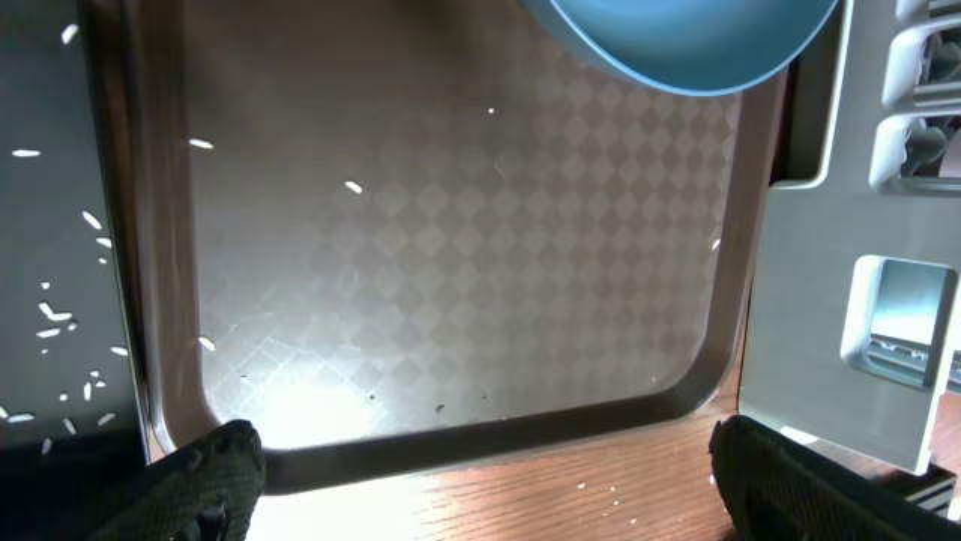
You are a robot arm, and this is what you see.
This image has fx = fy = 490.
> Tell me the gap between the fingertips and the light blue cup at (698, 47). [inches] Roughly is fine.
Around 9 in.
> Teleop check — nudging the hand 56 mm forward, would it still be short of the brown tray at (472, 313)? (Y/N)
Y.
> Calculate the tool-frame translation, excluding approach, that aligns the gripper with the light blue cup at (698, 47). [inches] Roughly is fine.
4 in right, 3 in up.
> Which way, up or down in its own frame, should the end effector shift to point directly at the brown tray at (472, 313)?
Down.
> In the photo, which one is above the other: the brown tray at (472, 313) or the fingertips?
The brown tray at (472, 313).
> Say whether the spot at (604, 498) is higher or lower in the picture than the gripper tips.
Lower.
